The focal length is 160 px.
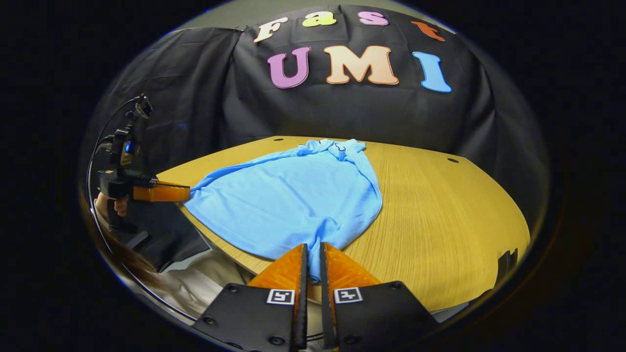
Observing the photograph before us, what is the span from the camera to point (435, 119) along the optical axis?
0.52 m

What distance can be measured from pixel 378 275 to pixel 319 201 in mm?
157

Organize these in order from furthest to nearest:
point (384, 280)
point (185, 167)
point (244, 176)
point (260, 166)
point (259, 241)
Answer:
point (185, 167) → point (260, 166) → point (244, 176) → point (259, 241) → point (384, 280)

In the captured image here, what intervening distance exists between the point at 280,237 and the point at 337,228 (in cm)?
6.8

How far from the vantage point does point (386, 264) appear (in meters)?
0.12

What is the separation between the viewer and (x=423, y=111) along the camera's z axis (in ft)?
1.76

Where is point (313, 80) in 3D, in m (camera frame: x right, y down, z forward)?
(0.006, -0.595, 0.664)

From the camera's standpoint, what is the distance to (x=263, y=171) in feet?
1.16

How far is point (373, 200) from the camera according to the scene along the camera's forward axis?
23.5cm

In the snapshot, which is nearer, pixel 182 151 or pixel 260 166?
pixel 260 166

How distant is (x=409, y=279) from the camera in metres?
0.10

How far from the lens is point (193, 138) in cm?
69.7

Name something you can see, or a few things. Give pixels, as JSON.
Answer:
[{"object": "collar", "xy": [337, 145]}]

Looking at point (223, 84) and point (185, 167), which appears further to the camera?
point (223, 84)

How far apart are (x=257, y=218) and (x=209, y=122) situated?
0.98m

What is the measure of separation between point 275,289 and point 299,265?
42 mm

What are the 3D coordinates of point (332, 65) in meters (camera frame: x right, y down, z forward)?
(0.101, -0.672, 0.585)

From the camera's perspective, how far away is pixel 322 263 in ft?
0.35
